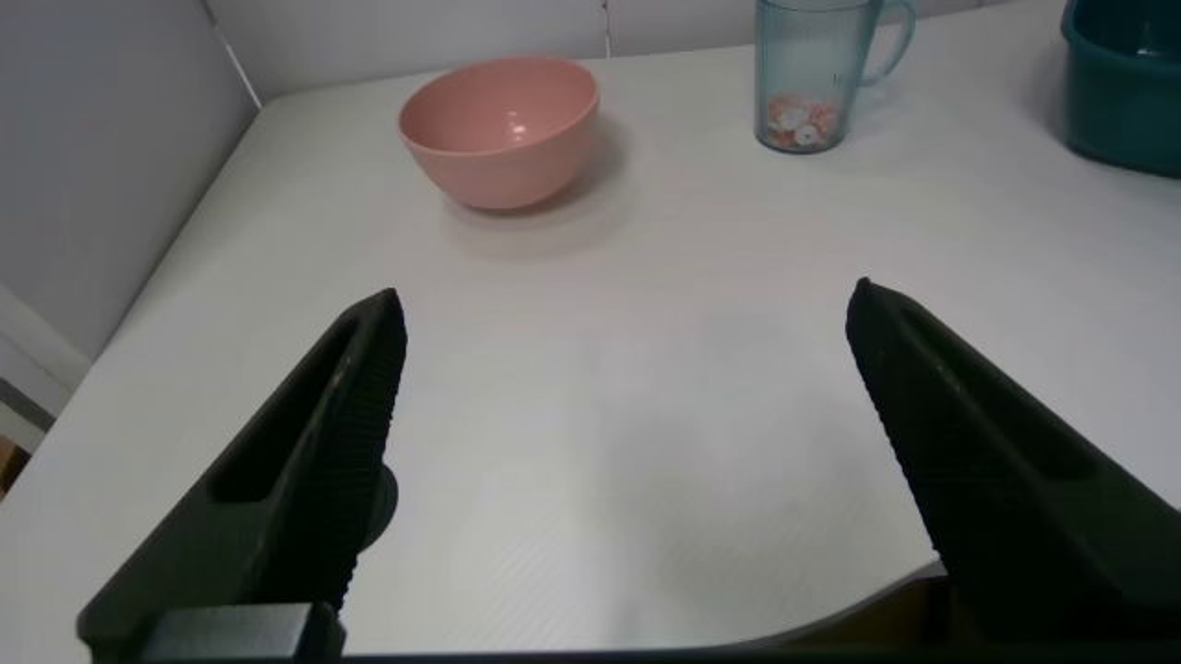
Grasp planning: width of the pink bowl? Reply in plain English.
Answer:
The pink bowl: about 14.2 cm.
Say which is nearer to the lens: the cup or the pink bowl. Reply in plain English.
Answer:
The cup is closer to the camera.
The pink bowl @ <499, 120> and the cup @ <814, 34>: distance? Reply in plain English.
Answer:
~24.8 cm
